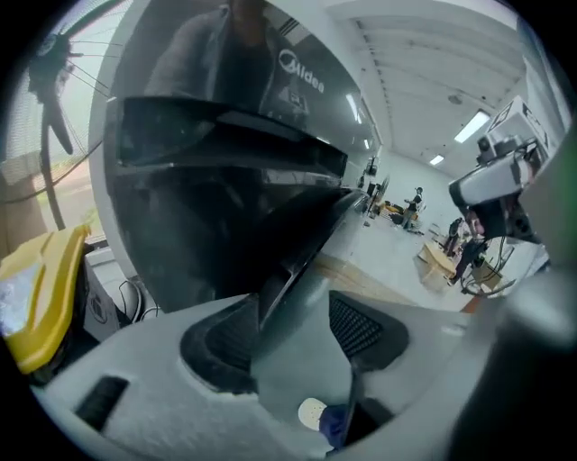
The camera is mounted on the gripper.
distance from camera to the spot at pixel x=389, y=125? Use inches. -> From the viewpoint of this photo, the spot at pixel x=389, y=125 is 110.0 in away.
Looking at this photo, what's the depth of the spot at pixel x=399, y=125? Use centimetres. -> The spot at pixel x=399, y=125 appears at a camera distance of 255.5 cm.
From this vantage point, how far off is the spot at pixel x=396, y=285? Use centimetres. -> The range from the camera to the spot at pixel x=396, y=285 is 154.3 cm.
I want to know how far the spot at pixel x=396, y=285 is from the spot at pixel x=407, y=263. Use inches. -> Measured in 3D, the distance from the spot at pixel x=396, y=285 to the spot at pixel x=407, y=263 is 39.7 in.
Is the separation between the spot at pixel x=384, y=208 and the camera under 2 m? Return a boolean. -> false
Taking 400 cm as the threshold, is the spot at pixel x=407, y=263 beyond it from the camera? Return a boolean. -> false
